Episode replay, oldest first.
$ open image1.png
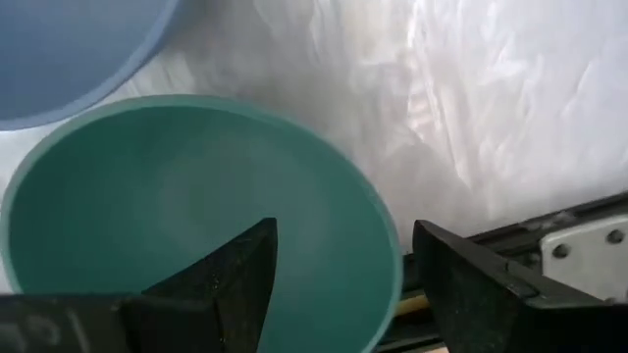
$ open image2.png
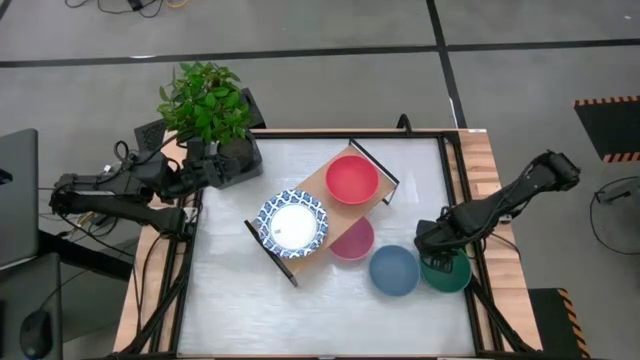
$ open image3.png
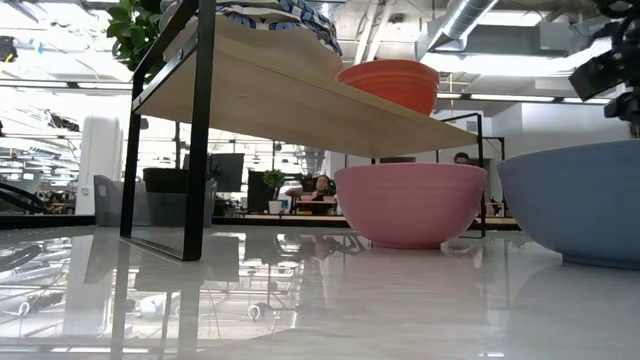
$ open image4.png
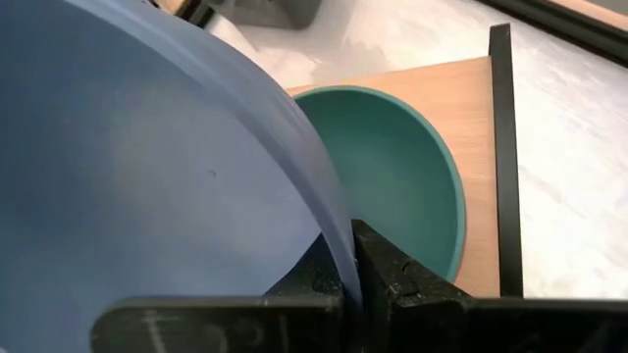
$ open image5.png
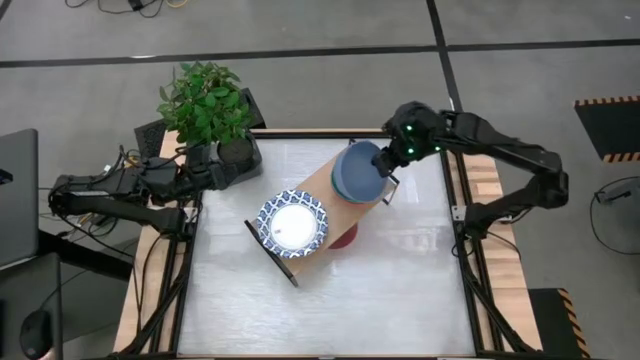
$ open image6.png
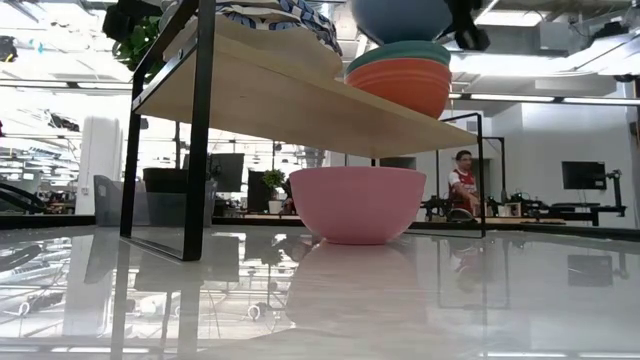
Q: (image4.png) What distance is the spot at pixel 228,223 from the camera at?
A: 0.133 m
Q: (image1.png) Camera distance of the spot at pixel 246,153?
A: 0.166 m
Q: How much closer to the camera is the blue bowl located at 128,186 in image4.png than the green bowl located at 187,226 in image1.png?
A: 0.042 m
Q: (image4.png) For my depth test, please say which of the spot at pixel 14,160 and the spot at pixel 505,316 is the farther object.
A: the spot at pixel 14,160
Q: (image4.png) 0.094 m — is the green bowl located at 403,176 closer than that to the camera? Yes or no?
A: no
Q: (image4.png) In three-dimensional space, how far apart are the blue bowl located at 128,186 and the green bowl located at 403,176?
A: 0.151 m
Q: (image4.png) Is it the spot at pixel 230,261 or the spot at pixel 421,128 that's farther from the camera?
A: the spot at pixel 421,128
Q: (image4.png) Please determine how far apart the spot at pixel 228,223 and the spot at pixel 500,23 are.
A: 0.413 m
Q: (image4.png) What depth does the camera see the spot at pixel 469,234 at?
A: 0.209 m
